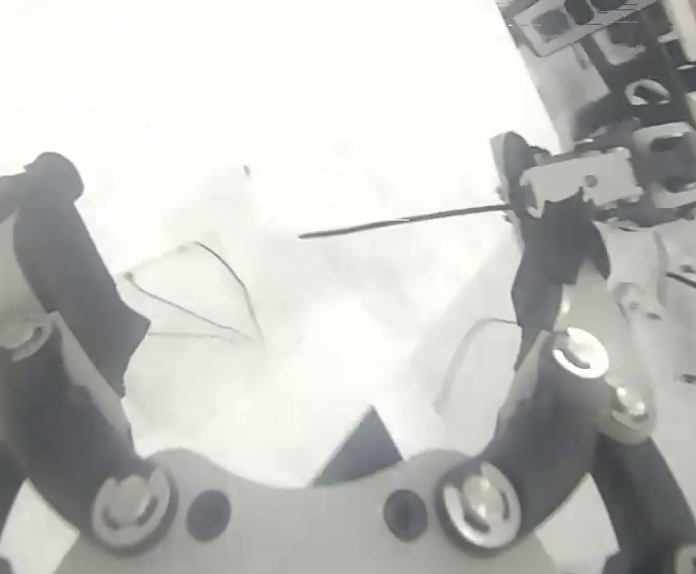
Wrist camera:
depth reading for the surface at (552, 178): 17.8 cm
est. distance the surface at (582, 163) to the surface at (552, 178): 1.5 cm
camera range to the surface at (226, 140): 32.2 cm
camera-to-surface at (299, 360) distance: 35.5 cm
